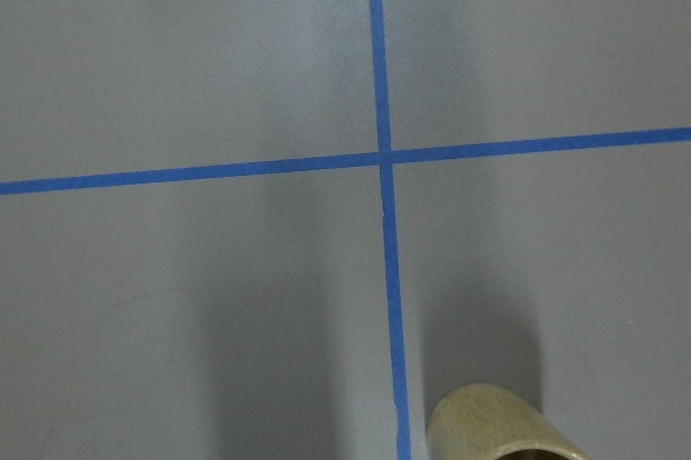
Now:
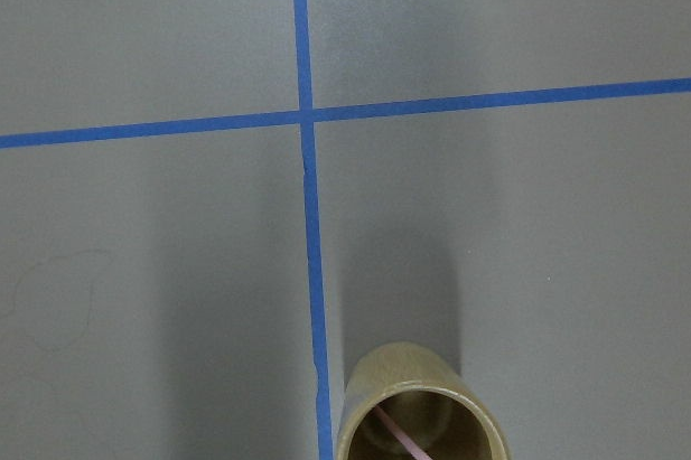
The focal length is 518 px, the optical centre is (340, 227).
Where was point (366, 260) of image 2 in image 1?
[446, 301]
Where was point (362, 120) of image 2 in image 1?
[440, 162]
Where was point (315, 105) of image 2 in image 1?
[393, 147]
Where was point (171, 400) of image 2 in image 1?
[254, 437]
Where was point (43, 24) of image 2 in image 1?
[125, 65]
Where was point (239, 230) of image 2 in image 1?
[319, 269]
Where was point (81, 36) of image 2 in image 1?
[162, 78]
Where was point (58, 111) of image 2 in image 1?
[141, 151]
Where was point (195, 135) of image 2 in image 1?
[275, 176]
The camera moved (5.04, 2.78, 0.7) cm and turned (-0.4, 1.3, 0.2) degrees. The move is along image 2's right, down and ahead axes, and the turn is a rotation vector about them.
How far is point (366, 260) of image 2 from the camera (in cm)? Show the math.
Match in image 1: (446, 301)
Lens distortion: small
With the camera's turn undone = (446, 301) rotated by (0.4, -1.3, -0.2) degrees = (434, 297)
Parallax in x = 434 - 366 = 68 px
Pixels from centre = 434 - 340 = 94 px
Depth = (focal length * move right - pixels from centre * move ahead) / parallax = (518 * 5.04 - 94 * 0.7) / 68 = (2610.72 - 65.8) / 68 = 2544.92 / 68 = 37.4 cm
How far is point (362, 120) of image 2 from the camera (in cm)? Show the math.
Match in image 1: (440, 162)
Lens distortion: small
With the camera's turn undone = (440, 162) rotated by (0.4, -1.3, -0.2) degrees = (428, 158)
Parallax in x = 428 - 362 = 66 px
Pixels from centre = 428 - 340 = 88 px
Depth = (focal length * move right - pixels from centre * move ahead) / parallax = (518 * 5.04 - 88 * 0.7) / 66 = (2610.72 - 61.6) / 66 = 2549.12 / 66 = 38.6 cm
